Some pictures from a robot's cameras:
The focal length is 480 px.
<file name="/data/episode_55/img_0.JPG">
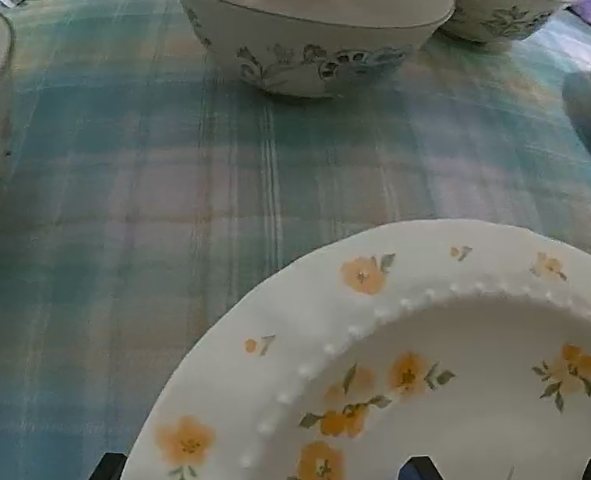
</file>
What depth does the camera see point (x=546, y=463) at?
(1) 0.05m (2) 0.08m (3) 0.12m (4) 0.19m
3
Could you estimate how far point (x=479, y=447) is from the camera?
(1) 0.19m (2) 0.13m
2
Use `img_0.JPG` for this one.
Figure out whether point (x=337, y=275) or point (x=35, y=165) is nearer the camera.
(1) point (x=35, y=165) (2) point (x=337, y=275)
2
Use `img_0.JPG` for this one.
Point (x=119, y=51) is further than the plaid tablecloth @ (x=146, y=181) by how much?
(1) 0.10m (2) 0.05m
2
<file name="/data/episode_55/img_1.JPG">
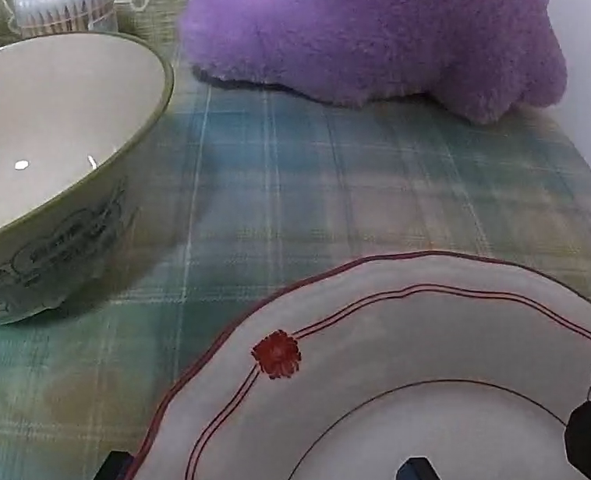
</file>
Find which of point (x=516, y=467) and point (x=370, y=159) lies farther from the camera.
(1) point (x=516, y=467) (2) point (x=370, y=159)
2
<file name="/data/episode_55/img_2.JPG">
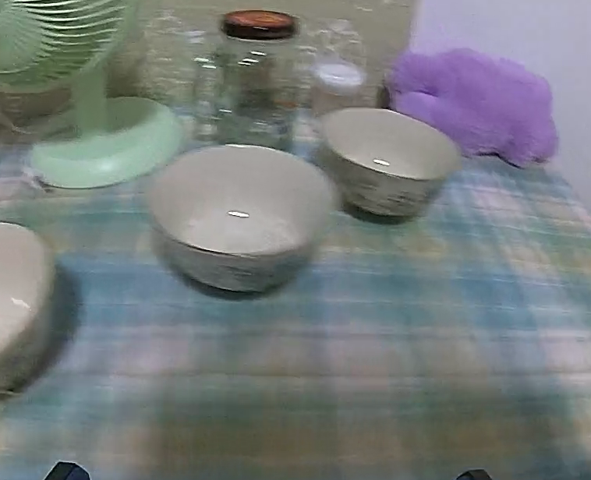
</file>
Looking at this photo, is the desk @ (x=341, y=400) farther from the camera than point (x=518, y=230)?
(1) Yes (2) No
2
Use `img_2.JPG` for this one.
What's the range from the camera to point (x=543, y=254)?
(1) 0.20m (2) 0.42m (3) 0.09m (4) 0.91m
2
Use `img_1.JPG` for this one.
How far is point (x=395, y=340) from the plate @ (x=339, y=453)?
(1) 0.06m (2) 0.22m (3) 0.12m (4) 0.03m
4
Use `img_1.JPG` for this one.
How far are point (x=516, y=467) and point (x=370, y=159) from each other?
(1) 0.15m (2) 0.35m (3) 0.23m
1
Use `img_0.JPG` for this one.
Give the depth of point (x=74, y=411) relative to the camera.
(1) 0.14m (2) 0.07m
1
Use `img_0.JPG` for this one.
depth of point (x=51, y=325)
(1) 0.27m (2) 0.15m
2
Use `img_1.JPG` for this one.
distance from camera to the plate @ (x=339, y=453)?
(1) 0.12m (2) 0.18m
1
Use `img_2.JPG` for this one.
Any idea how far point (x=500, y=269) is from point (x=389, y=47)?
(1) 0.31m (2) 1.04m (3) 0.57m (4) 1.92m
1
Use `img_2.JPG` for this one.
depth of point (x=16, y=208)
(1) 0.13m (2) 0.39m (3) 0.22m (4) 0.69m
2
